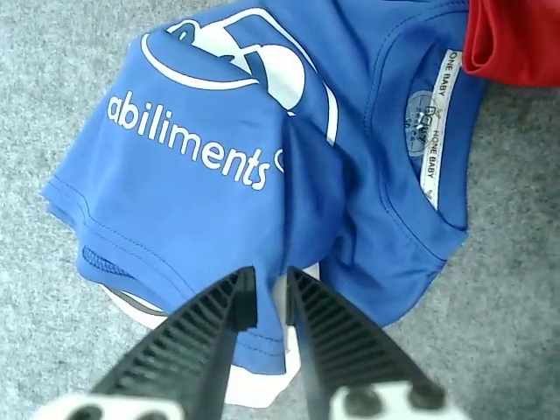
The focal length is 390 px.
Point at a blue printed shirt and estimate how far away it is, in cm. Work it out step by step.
Location: (201, 201)
Endpoints: (152, 30), (434, 274)
Size in the image = sqrt((434 - 152)**2 + (274 - 30)**2) = 373 px
Real size ~ 21.7 cm
Distance from the camera = focal length * real size / size in the image = 390 * 21.7 / 373 = 22.7 cm
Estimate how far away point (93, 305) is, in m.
0.295
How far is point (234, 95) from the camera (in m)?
0.206
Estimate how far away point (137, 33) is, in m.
0.263
